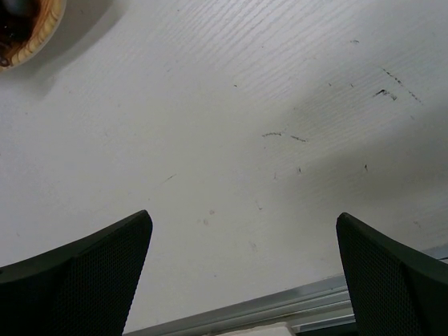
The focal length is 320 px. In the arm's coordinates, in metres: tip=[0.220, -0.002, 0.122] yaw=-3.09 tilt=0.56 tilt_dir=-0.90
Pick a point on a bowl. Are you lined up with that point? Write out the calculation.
Bowl: pixel (29, 22)
Where the gripper would land: (298, 145)
Gap right in the image: about -0.223 m
Gap up in the image: about 0.088 m
Image right, in the arm's axes = (cos(yaw), sin(yaw)) = (cos(-3.09), sin(-3.09)) = (-0.999, -0.052)
Image up, in the arm's axes = (-sin(yaw), cos(yaw)) = (0.052, -0.999)
Move = gap right * image right + gap up * image up = -0.223 * (-0.999, -0.052) + 0.088 * (0.052, -0.999) = (0.227, -0.076) m
Target = tip + move = (0.220, -0.002) + (0.227, -0.076) = (0.447, -0.078) m
Length of the move = sqrt(0.227^2 + (-0.076)^2) = 0.239 m
Lined up (within 0.02 m)? 0.239 >= 0.02, so no
